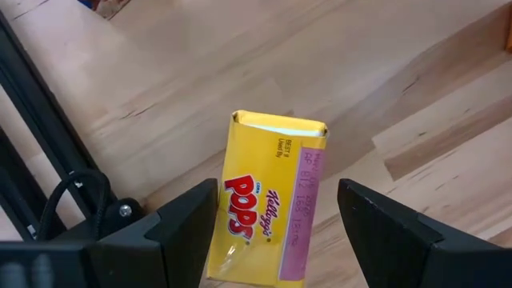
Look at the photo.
hand-frame displacement to the box seen at (x=268, y=209) = 0.6cm left, 0.2cm down and 1.1cm back.
